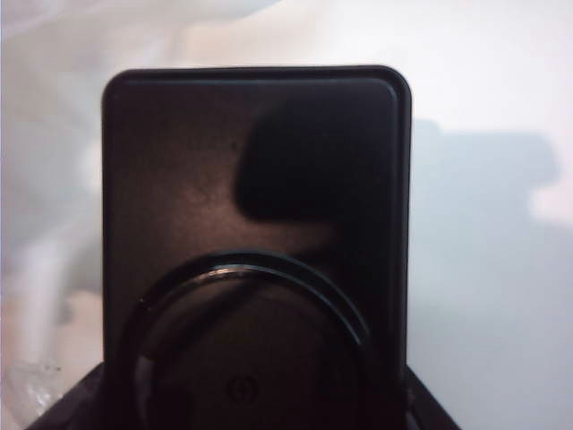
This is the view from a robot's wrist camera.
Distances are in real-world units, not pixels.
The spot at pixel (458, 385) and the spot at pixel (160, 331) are 6.3 inches apart.
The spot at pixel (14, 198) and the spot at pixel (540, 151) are 12.6 inches apart.
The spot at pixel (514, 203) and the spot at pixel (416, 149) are 2.0 inches apart.
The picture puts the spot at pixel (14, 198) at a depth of 11.2 inches.
